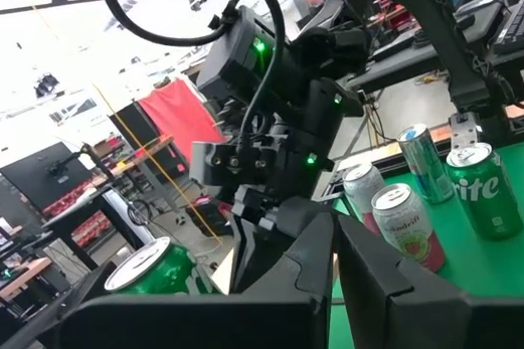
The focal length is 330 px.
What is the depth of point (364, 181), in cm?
52.7
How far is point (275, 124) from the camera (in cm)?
27.9
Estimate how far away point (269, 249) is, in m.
0.270
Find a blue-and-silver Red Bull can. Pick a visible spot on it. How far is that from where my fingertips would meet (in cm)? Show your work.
Where the fingertips would meet: at (334, 228), depth ~ 11.0 cm
Blue-and-silver Red Bull can: at (414, 138), depth ~ 53.0 cm
Ahead = object depth - fingertip depth = 53.0 - 11.0 = 42.0 cm
Right of the fingertips ~ 16.9 cm
Down from the fingertips ~ -7.2 cm
Straight-line distance = sqrt(ahead**2 + right**2 + down**2) = sqrt(42.0**2 + 16.9**2 + (-7.2)**2) = 45.8 cm
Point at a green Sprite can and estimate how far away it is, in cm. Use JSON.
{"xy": [477, 169], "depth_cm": 39.7}
